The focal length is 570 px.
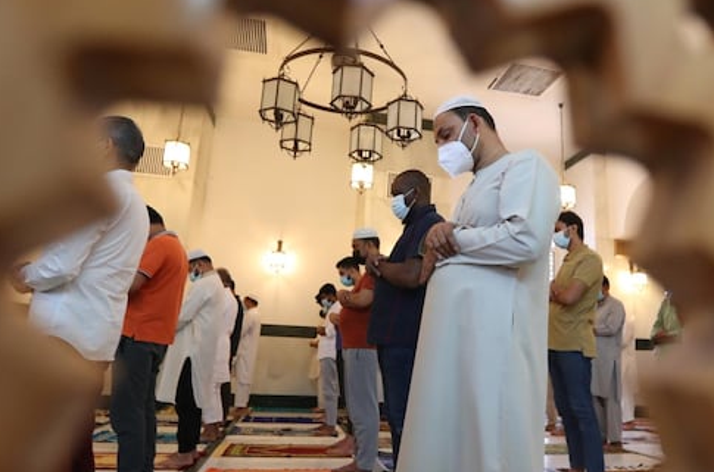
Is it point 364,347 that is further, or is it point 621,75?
point 364,347

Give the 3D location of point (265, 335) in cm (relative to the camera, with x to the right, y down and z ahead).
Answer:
(-95, 106, 608)

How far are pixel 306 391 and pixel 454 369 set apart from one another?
536 centimetres

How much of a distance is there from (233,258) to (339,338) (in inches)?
108

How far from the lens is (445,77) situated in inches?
214

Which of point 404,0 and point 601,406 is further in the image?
point 601,406

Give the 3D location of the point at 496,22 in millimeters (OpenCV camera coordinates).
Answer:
(62, -94, 249)

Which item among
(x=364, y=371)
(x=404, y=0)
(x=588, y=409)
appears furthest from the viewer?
(x=364, y=371)

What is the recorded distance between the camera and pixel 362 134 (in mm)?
4206

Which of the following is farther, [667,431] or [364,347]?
[364,347]

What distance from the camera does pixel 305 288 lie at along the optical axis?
6.28 m

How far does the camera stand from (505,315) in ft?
3.25

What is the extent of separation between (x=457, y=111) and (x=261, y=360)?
525 centimetres

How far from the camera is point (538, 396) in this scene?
1.00 metres

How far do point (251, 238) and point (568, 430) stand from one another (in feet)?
15.5

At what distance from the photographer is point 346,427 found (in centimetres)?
430

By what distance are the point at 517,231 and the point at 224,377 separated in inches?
118

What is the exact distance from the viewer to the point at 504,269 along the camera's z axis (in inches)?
40.2

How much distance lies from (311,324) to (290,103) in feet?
10.2

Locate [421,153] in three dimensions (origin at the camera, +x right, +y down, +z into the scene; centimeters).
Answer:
(73, -91, 627)

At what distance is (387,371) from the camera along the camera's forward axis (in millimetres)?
1710

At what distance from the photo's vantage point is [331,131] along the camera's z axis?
21.9 feet

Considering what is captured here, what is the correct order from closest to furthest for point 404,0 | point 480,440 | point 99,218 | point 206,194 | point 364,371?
1. point 99,218
2. point 404,0
3. point 480,440
4. point 364,371
5. point 206,194
